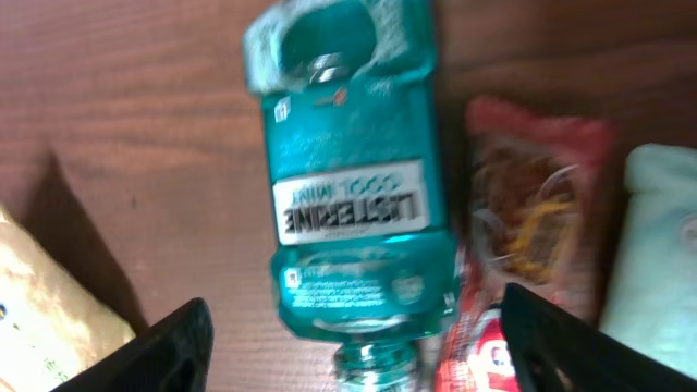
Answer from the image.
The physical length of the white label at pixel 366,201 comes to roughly 2 inches.
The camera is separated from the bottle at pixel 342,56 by 5 inches.
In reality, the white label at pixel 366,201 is 1 inch wide.
